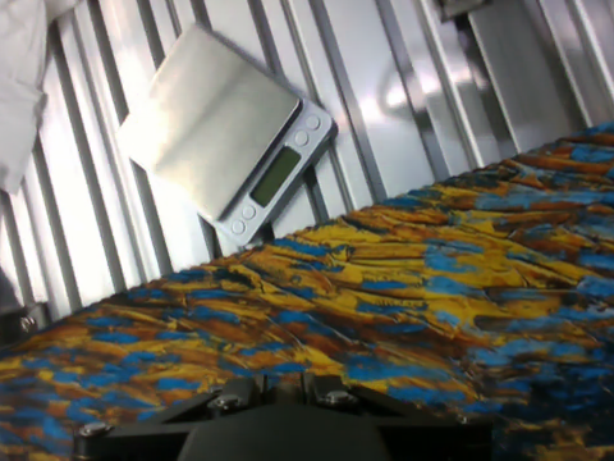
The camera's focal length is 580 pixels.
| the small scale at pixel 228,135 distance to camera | 375 mm |
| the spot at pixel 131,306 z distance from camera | 406 mm |
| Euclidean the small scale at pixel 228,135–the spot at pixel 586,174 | 215 mm |
